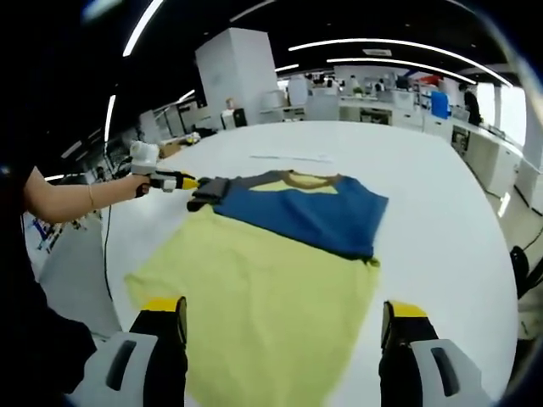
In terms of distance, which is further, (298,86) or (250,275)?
(298,86)

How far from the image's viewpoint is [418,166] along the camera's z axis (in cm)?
36.5

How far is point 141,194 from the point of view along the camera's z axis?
1.117ft

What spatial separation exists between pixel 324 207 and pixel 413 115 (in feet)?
7.020

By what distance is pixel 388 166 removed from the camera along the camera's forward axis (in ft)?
1.261

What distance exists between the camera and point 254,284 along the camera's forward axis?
0.207m

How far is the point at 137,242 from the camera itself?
32.6cm

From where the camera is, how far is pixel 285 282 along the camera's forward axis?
0.202 metres

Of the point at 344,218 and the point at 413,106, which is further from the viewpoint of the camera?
the point at 413,106

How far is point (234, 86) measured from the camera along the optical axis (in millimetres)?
2236

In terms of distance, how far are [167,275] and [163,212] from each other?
0.798ft

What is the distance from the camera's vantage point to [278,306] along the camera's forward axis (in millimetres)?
179

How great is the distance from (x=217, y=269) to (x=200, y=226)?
0.120 meters

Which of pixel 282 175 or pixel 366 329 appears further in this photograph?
pixel 282 175

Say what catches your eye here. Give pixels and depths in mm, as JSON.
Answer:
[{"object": "pale strip", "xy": [284, 158], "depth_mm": 519}]

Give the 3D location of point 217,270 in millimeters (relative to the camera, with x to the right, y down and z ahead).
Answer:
(-88, 72, 233)

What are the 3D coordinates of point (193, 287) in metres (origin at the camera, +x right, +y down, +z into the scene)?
(-0.119, 0.094, 0.214)

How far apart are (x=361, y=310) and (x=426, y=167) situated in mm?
440
